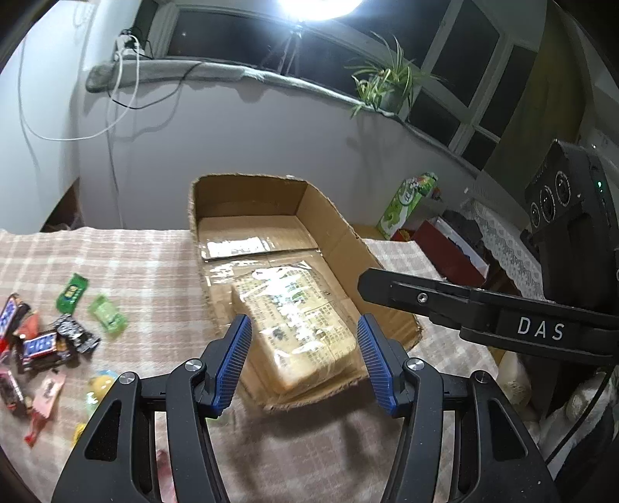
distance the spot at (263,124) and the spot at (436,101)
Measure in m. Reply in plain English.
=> The spot at (436,101) lies at a distance from the spot at (263,124) of about 1.553 meters.
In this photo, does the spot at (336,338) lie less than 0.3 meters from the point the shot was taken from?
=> Yes
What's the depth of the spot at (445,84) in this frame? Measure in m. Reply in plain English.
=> The spot at (445,84) has a depth from the camera of 1.179 meters.
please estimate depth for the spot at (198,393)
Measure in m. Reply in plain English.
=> From where the picture was taken, the spot at (198,393) is about 0.062 meters away.
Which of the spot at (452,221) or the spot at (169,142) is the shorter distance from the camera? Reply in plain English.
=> Looking at the spot at (452,221) and the spot at (169,142), what sits nearer the lens is the spot at (169,142).
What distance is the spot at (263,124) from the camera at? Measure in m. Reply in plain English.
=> The camera is separated from the spot at (263,124) by 0.540 meters.
